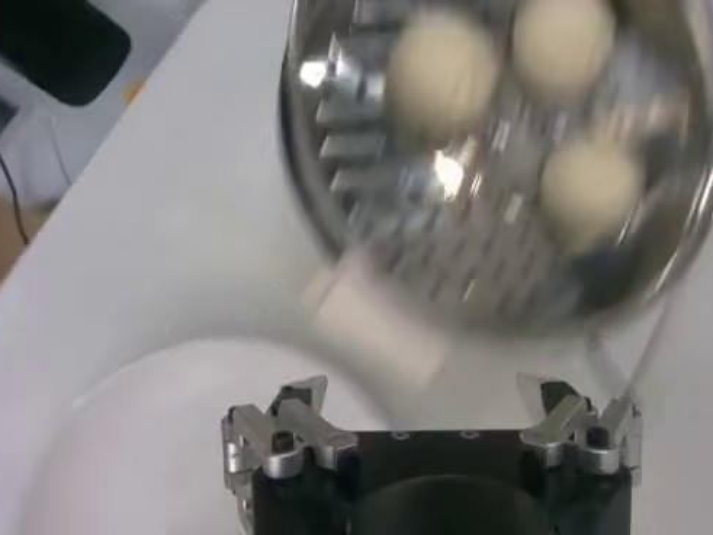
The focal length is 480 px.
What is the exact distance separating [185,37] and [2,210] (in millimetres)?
894

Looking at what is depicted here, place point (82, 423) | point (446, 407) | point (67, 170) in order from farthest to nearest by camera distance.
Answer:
point (67, 170) > point (446, 407) > point (82, 423)

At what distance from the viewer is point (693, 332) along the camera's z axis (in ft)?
1.69

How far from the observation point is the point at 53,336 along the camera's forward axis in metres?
0.42

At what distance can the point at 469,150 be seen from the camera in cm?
34.2

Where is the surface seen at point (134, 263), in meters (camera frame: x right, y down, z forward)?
(-0.192, -0.003, 0.435)

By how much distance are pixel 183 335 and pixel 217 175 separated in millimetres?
147

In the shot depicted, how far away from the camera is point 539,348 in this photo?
506 millimetres

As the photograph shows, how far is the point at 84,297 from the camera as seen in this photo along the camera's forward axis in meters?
0.43

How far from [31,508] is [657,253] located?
1.738ft

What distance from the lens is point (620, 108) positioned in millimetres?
339

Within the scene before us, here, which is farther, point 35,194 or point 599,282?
point 35,194

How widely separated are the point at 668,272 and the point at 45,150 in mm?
979

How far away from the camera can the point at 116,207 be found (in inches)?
17.10

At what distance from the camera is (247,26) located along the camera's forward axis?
0.46 meters

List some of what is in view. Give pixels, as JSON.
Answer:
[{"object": "steamer", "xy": [305, 175]}]

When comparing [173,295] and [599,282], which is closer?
[599,282]

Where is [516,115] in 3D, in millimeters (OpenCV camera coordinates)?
(119, -112, 346)
